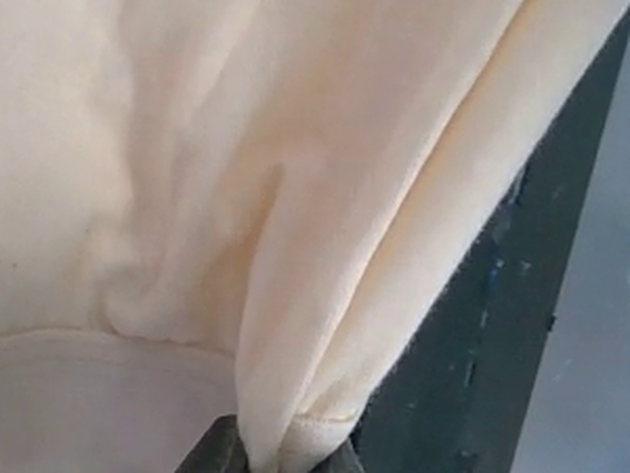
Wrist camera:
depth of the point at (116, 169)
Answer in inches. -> It's about 6.5 inches away.
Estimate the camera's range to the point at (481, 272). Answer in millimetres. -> Depth: 324 millimetres.
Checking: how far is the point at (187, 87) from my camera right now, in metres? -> Maybe 0.159 metres.
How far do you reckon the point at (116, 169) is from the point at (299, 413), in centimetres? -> About 6.0 centimetres.
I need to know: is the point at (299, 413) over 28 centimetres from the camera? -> nope
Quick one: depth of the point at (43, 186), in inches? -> The point at (43, 186) sits about 6.3 inches away.
